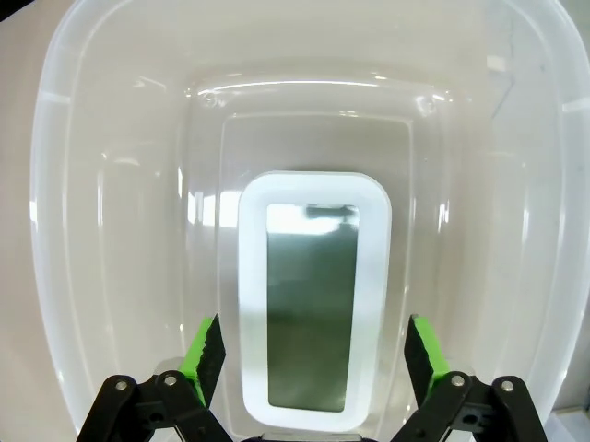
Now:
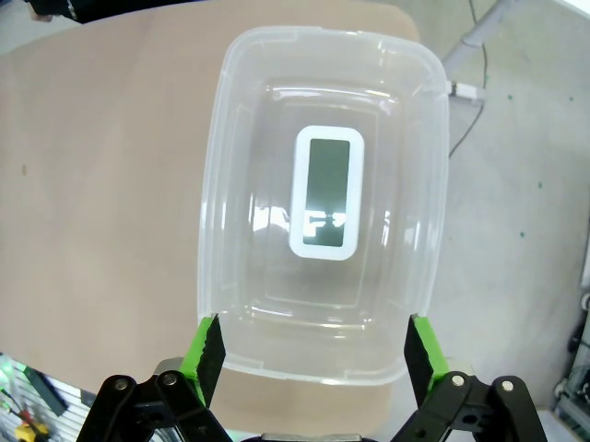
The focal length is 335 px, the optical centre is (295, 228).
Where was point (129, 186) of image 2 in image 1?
[32, 264]
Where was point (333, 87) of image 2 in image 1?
[322, 73]
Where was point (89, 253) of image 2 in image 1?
[16, 344]
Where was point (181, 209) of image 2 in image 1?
[95, 304]
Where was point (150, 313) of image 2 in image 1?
hidden
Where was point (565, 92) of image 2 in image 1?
out of view
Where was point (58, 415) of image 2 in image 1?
out of view
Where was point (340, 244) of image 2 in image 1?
[343, 405]
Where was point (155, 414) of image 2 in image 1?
on the gripper
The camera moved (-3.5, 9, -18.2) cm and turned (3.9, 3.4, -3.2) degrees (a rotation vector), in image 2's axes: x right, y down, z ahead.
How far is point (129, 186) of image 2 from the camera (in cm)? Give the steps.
Match in image 1: (32, 264)
Lens distortion: too large to triangulate
Depth ≈ 40.0 cm
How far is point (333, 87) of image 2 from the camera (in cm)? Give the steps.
Match in image 1: (322, 73)
Lens distortion: too large to triangulate
Depth ≈ 37.1 cm
